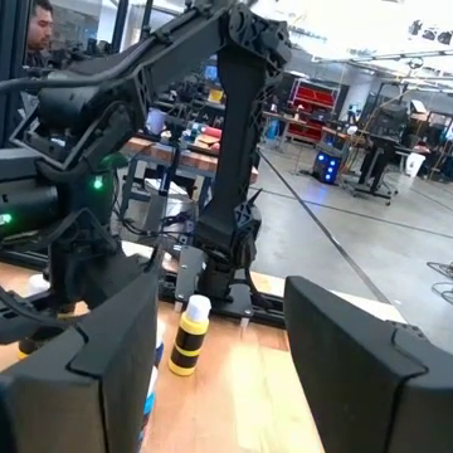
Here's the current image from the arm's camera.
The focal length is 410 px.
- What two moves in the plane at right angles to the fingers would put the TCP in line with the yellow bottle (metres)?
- left: 0.009m and down: 0.234m
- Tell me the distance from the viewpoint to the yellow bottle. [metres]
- 0.481m
